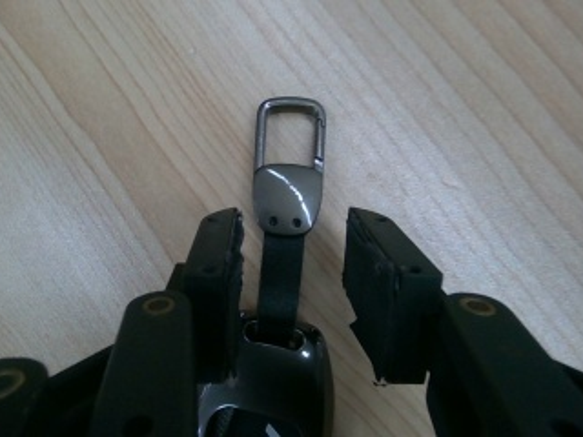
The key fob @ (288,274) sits 10.4 cm from the camera.
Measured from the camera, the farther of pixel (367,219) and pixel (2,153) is pixel (2,153).
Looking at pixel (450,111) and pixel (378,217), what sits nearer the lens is pixel (378,217).
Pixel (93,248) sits 12.3 cm from the camera.
